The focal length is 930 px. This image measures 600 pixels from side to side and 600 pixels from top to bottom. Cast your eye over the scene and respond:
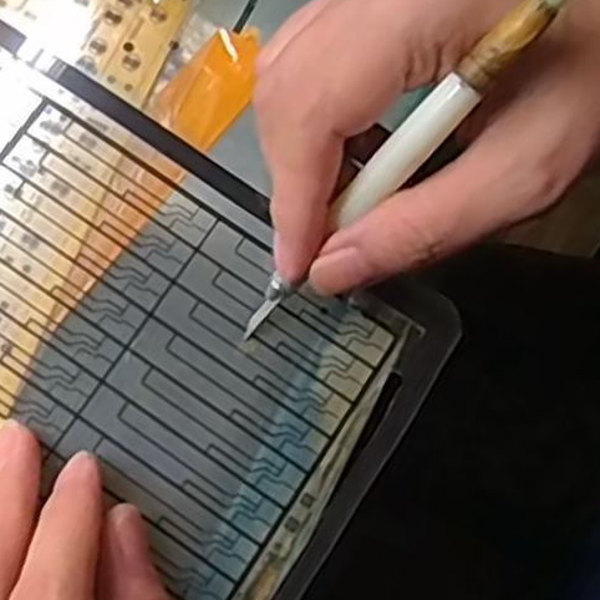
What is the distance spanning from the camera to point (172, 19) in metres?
0.272

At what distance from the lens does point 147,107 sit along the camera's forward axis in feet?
0.874

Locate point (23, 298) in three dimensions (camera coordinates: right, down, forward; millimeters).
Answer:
(-76, -1, 255)

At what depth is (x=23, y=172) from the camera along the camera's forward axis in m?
0.260

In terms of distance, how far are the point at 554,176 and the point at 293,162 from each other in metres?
0.063

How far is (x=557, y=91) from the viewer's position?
0.724 ft

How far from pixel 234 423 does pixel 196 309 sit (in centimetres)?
3.3

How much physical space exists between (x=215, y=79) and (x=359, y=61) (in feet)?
0.231

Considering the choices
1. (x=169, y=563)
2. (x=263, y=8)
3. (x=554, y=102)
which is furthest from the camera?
(x=263, y=8)

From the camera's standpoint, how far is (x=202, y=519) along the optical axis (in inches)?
9.79

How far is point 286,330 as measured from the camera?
0.851ft

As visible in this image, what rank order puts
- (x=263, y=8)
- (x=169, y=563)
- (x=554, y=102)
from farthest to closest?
(x=263, y=8), (x=169, y=563), (x=554, y=102)

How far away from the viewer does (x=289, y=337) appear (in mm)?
259

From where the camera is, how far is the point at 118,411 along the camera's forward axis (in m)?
0.253

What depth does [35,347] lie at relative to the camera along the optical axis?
253 mm

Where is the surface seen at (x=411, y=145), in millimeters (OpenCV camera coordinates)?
(27, -38, 224)

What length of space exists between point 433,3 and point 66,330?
0.130 meters

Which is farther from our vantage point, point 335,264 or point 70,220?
point 70,220

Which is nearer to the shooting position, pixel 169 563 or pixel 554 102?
pixel 554 102

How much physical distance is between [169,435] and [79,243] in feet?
0.193

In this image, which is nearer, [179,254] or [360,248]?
[360,248]

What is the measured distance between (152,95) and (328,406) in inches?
4.05

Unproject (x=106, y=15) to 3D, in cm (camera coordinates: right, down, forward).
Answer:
(-5.8, -8.5, 27.1)
